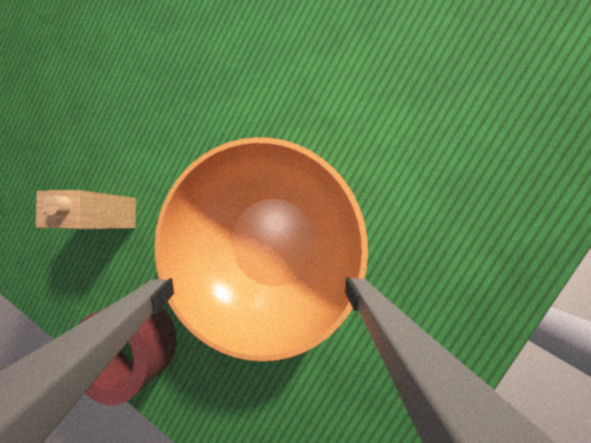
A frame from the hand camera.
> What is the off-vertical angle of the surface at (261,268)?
90°
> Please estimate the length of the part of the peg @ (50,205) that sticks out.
12 millimetres
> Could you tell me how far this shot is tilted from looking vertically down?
10°
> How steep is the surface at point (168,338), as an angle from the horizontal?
90°
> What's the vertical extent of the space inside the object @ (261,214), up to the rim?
69 millimetres
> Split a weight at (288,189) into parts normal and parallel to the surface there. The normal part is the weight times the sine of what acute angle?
56°
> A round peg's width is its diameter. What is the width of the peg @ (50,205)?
22 millimetres
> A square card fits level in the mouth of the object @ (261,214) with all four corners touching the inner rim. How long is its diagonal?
200 millimetres
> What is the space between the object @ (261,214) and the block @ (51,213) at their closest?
103 millimetres
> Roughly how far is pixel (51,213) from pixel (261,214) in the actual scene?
226 millimetres
